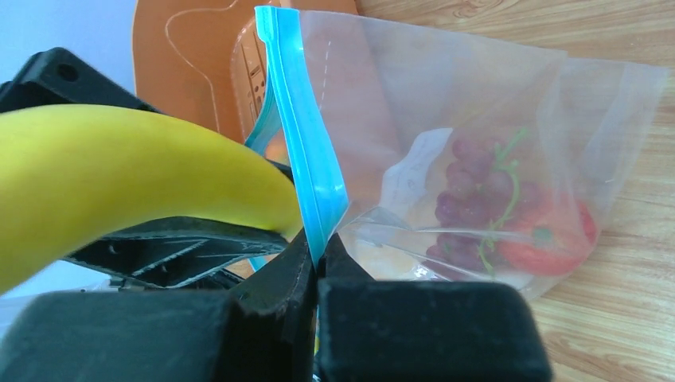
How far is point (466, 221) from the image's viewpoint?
0.301 meters

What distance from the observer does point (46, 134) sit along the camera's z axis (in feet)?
0.286

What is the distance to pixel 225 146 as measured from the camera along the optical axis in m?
0.132

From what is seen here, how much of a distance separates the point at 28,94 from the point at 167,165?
0.079 metres

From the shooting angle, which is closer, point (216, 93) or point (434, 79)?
point (434, 79)

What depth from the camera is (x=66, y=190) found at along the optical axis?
0.284ft

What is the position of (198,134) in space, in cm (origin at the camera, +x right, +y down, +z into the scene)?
(-4.9, -2.0, 12.3)

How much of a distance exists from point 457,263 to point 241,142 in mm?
350

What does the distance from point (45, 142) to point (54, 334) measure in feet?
0.251

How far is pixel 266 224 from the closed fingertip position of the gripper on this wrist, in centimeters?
2.5

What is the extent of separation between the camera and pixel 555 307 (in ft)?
0.891

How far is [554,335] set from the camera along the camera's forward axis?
0.271m

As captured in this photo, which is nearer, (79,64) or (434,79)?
(79,64)

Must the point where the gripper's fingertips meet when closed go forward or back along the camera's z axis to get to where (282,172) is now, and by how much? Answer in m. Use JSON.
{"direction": "forward", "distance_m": 0.023}

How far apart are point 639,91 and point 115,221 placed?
331 millimetres

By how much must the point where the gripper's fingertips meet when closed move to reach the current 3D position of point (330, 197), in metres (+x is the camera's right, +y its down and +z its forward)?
(0.005, -0.015, -0.034)

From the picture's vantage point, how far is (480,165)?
30.5 centimetres

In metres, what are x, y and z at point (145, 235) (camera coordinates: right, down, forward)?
(-0.077, 0.019, 0.138)

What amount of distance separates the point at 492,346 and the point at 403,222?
0.917ft

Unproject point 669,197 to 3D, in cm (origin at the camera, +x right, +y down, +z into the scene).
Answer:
(23.1, 0.6, 23.3)

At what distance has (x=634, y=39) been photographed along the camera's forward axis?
24.9cm

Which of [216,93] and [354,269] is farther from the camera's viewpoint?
[216,93]

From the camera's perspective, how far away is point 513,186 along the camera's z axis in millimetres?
289

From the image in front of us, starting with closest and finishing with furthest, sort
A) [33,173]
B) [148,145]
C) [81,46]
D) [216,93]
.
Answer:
1. [33,173]
2. [148,145]
3. [216,93]
4. [81,46]

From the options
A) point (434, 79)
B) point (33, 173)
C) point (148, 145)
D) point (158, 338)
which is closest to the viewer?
point (158, 338)

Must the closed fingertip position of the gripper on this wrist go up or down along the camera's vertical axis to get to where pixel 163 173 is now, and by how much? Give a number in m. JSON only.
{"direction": "up", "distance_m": 0.023}

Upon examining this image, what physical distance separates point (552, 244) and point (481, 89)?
5.84 inches
